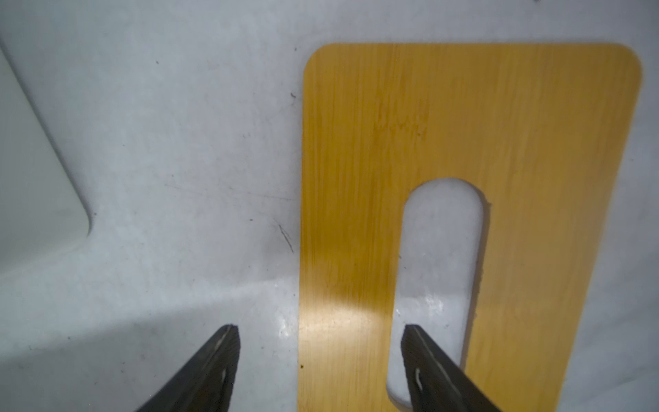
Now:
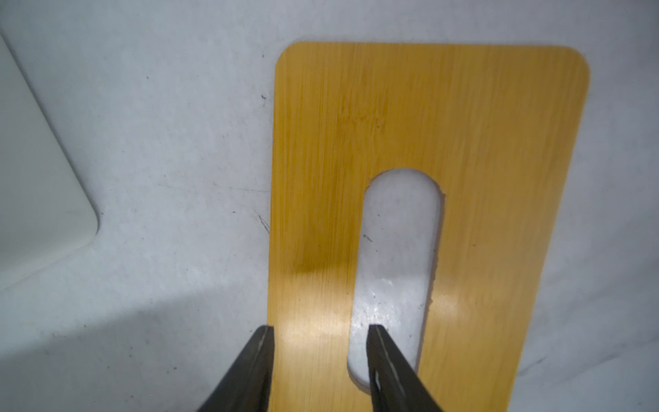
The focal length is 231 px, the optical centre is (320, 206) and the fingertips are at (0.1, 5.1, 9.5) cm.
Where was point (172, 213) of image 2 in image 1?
[179, 217]
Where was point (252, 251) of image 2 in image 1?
[269, 263]
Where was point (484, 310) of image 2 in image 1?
[530, 321]
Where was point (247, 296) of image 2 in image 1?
[260, 310]
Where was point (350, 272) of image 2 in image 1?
[389, 290]
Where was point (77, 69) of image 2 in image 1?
[70, 46]
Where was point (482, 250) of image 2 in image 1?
[528, 262]
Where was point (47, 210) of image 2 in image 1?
[31, 211]
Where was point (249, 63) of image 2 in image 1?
[278, 55]
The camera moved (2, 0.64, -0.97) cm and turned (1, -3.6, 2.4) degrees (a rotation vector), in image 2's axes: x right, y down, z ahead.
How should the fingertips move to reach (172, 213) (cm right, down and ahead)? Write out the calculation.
Match in image 1: (179, 217)
Lens distortion: small
Corrected for the turn = (179, 217) rotated by (-1, 3.6, -2.4) degrees = (199, 226)
Shift in x = 199 - 172 = 27 px
Pixels from centre = 199 - 320 = -121 px
Depth = (focal length × move right - pixels from centre × move ahead) / shift = (231 × 2 - (-121) × (-0.97)) / 27 = (462 - 117.37) / 27 = 344.63 / 27 = 12.8 cm
Right of the camera = (x - centre x) × depth / focal length = (172 - 320) × 12.8 / 231 = -8.2 cm
Down from the camera = (y - centre y) × depth / focal length = (213 - 206) × 12.8 / 231 = 0.4 cm
Offset = (right, down, depth) - fingertips = (-8.2, 0.4, 12.8) - (0.1, 5.1, 9.5) = (-8.3, -4.7, 3.3) cm
Between the fingers? no
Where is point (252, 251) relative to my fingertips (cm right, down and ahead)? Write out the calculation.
Match in image 1: (269, 263)
Lens distortion: small
Corrected for the turn = (269, 263) rotated by (-1, 3.6, -2.4) degrees = (286, 268)
Shift in x = 286 - 252 = 34 px
Pixels from centre = 286 - 320 = -34 px
Depth = (focal length × move right - pixels from centre × move ahead) / shift = (231 × 2 - (-34) × (-0.97)) / 34 = (462 - 32.98) / 34 = 429.02 / 34 = 12.6 cm
Right of the camera ≈ -3.7 cm
Down from the camera ≈ 2.3 cm
Offset = (right, down, depth) - fingertips = (-3.7, 2.3, 12.6) - (0.1, 5.1, 9.5) = (-3.8, -2.8, 3.1) cm
Between the fingers? no
